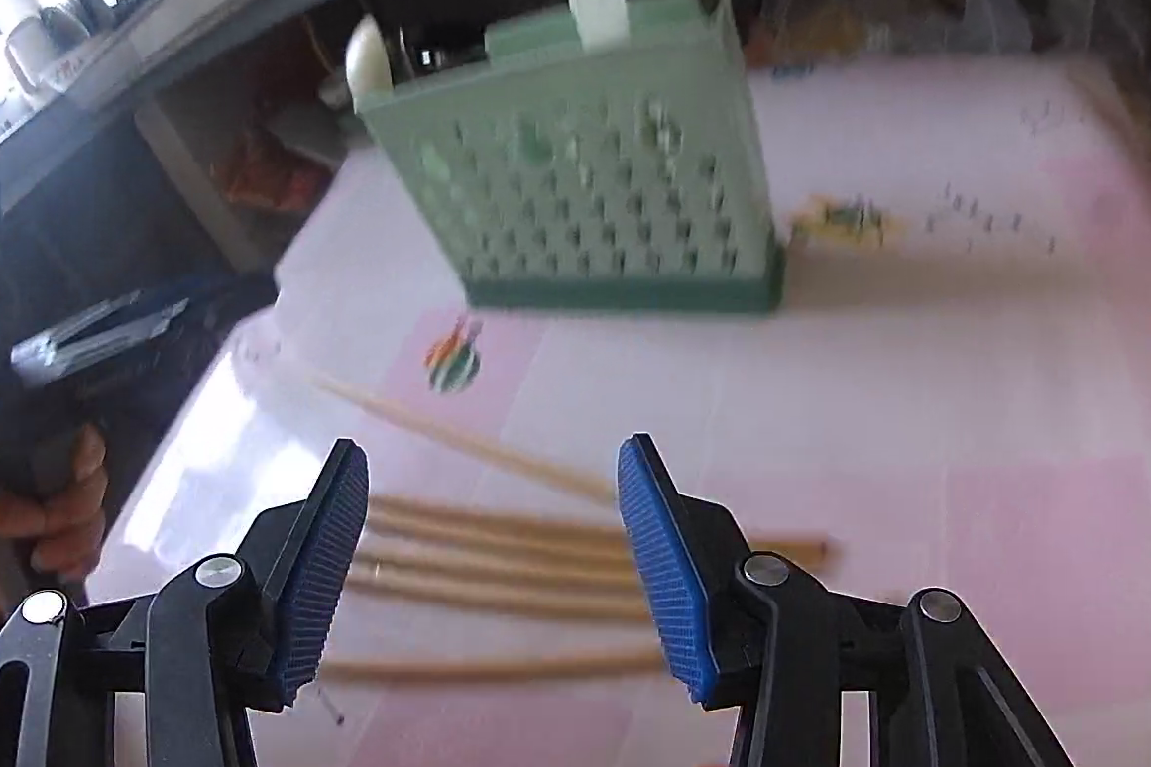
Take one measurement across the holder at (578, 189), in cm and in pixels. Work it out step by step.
Real size ≈ 15.5 cm
Opposite edges: (536, 13), (596, 311)
Size in pixels = √((596 − 536)² + (311 − 13)²) = 304 px
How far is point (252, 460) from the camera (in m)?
0.36
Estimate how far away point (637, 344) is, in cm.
29.9
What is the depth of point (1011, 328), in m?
0.20
